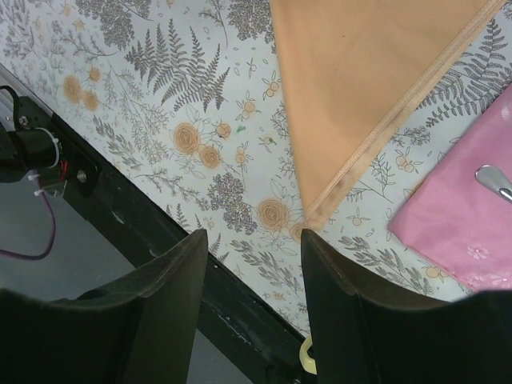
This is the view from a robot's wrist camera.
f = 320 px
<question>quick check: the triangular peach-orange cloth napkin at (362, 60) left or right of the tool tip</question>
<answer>right</answer>
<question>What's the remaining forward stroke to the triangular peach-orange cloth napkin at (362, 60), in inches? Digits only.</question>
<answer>8.1</answer>
